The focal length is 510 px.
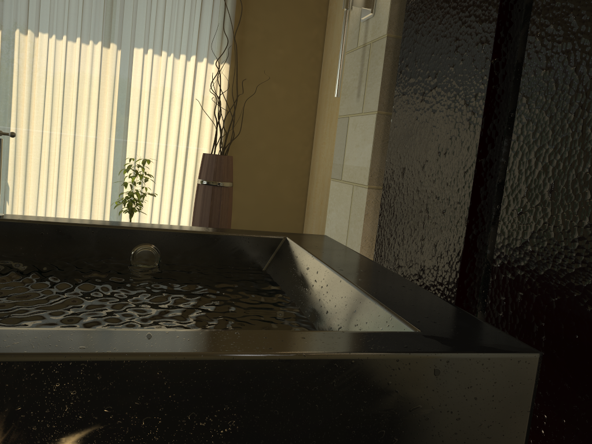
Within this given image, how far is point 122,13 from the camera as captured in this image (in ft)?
11.3

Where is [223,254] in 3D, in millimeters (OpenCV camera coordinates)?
(-233, 128, 1650)

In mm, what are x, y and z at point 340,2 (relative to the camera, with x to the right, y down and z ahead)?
(315, -1489, 3608)

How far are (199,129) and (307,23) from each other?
1.14 m

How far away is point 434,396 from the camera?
0.78m

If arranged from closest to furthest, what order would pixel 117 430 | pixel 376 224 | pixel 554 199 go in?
pixel 117 430 < pixel 554 199 < pixel 376 224

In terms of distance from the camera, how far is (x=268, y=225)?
3.98m

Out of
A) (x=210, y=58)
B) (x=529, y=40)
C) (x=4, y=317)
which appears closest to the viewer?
(x=4, y=317)

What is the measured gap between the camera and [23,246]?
149cm

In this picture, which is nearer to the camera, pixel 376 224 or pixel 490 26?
pixel 490 26

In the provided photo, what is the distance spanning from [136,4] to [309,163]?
165 centimetres

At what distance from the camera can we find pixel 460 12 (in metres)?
1.61

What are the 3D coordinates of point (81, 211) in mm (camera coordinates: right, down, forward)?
(-1487, -16, 3559)

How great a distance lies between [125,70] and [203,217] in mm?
1276

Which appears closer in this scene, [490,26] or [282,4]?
[490,26]

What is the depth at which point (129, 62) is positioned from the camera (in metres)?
3.50

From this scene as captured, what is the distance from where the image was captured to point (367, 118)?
7.20 ft

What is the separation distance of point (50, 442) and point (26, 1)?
3.44 m

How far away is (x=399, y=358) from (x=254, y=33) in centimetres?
340

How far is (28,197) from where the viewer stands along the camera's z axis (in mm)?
3447

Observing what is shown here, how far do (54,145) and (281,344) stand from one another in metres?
3.22

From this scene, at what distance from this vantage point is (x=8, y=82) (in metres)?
3.34

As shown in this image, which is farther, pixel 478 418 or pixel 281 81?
pixel 281 81
